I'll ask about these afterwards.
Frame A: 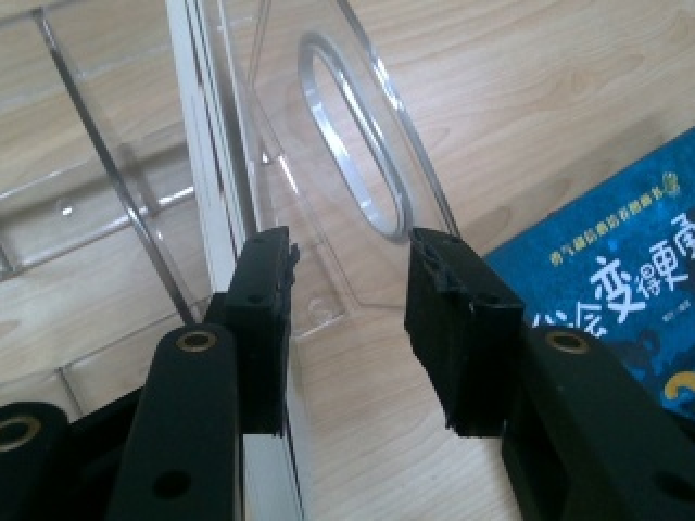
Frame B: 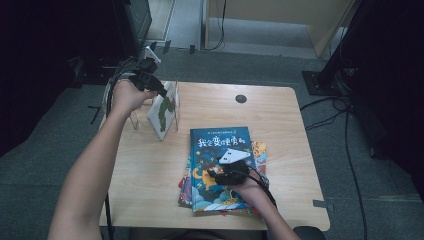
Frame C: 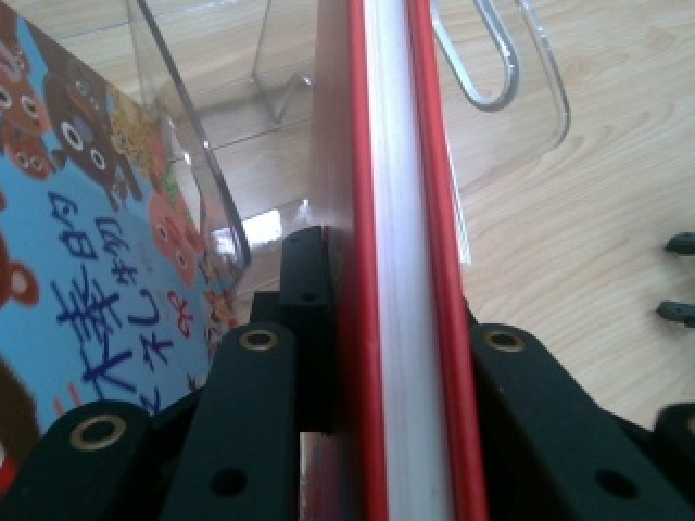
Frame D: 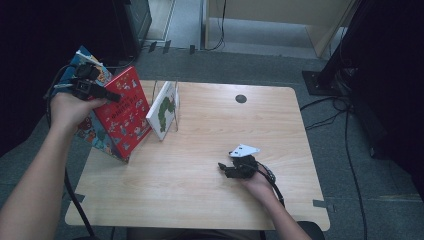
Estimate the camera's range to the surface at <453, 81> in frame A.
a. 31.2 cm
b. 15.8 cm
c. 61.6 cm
a. 31.2 cm

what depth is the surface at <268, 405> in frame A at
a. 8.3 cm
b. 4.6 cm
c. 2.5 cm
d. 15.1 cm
a. 8.3 cm

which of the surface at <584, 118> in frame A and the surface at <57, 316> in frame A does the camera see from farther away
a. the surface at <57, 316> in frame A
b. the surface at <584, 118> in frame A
b. the surface at <584, 118> in frame A

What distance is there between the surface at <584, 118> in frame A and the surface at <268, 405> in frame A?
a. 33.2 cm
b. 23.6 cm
a. 33.2 cm

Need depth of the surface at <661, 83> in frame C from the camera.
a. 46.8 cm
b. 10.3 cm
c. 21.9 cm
a. 46.8 cm

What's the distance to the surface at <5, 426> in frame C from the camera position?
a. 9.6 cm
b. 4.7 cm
a. 9.6 cm

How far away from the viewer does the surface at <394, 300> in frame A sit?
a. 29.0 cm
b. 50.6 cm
a. 29.0 cm

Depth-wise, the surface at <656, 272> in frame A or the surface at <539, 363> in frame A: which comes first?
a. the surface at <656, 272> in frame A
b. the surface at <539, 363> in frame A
b. the surface at <539, 363> in frame A

